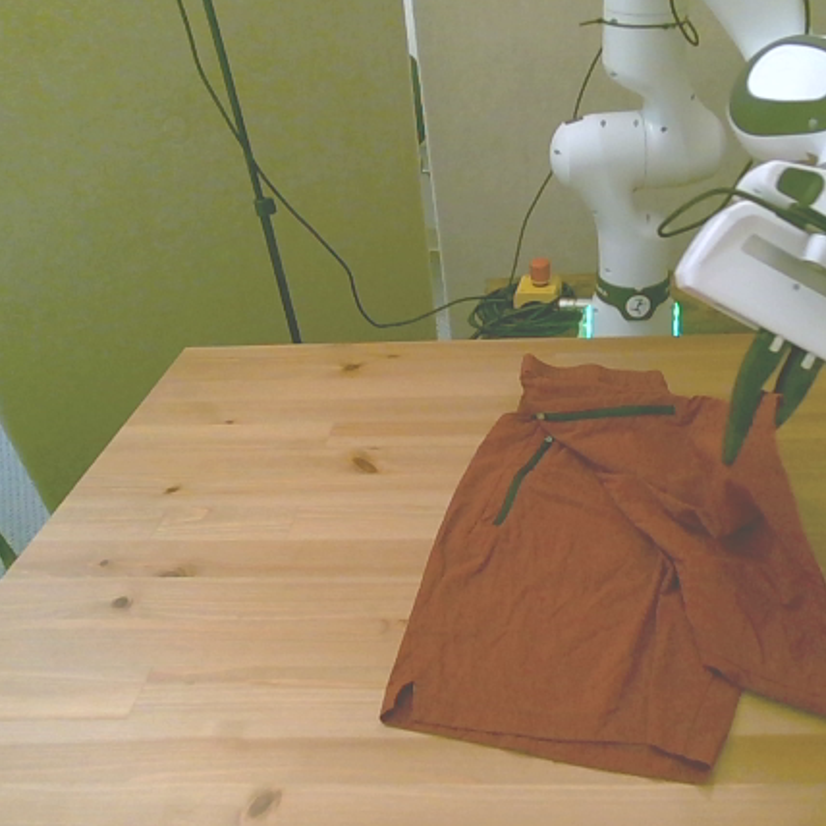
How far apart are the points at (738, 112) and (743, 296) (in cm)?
15.1
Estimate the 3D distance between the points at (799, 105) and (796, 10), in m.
0.21
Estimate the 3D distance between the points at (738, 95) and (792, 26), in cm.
17.9
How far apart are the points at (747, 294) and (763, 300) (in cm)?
1.2
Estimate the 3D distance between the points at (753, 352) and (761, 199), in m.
0.11
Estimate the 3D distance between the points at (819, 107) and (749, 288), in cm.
13.5
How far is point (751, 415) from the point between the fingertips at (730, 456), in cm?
3.5
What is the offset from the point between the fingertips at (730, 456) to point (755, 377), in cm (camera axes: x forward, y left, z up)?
-1.6, -1.4, 5.8
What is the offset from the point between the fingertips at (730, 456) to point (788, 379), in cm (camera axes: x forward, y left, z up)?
-1.5, -3.8, 5.7
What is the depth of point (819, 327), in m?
0.53
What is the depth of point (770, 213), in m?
0.52
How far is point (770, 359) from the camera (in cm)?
54.1
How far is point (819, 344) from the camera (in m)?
0.54
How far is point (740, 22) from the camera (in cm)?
69.9
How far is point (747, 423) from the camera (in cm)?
54.5
